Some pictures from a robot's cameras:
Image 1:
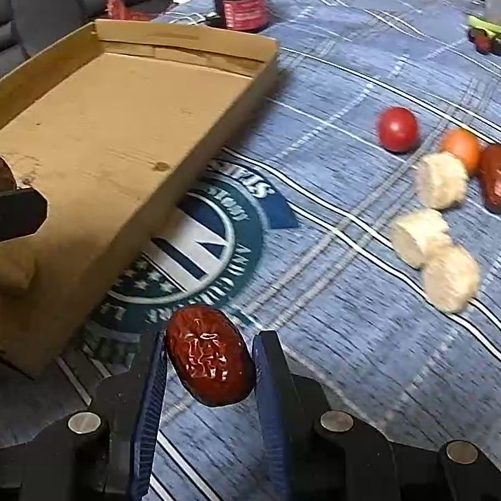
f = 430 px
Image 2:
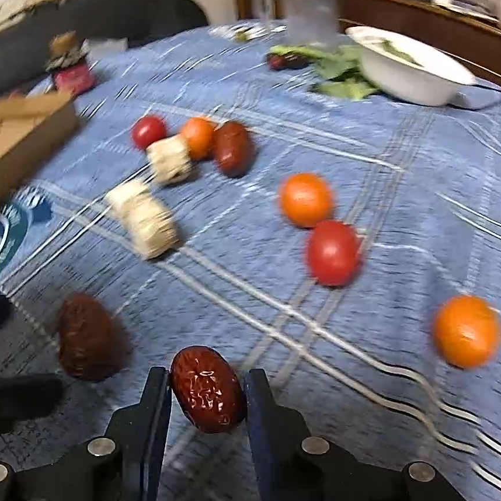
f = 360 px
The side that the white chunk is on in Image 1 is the right.
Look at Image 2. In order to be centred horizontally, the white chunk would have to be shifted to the right.
